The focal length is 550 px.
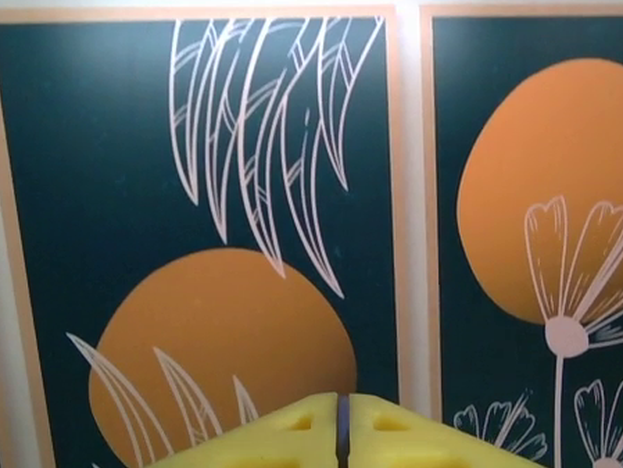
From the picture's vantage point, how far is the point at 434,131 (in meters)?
0.485

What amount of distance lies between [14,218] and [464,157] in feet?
1.248

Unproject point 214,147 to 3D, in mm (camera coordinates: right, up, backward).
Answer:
(-80, 71, -454)

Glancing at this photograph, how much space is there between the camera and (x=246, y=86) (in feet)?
1.476

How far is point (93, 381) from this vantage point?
0.471m

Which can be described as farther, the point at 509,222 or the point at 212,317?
the point at 509,222

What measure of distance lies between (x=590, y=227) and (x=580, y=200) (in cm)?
3.0

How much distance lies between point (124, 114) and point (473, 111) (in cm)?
30.0

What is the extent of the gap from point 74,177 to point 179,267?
0.109m

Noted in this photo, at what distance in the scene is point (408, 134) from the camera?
481mm

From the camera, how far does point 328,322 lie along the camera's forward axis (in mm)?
499

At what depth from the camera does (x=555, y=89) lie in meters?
0.498

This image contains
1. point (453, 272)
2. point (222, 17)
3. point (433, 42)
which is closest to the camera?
point (222, 17)

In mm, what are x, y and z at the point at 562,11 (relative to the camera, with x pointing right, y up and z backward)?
(230, 204, -486)

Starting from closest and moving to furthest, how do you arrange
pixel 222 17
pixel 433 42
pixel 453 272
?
pixel 222 17
pixel 433 42
pixel 453 272

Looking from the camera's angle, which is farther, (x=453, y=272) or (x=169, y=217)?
(x=453, y=272)

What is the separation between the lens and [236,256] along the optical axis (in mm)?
474

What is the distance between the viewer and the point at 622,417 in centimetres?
57.7

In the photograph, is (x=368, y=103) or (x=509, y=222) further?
(x=509, y=222)

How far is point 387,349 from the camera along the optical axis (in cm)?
51.4

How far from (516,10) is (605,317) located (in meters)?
0.319

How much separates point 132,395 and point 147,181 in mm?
184

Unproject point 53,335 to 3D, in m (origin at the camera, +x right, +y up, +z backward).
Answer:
(-0.211, -0.083, -0.459)
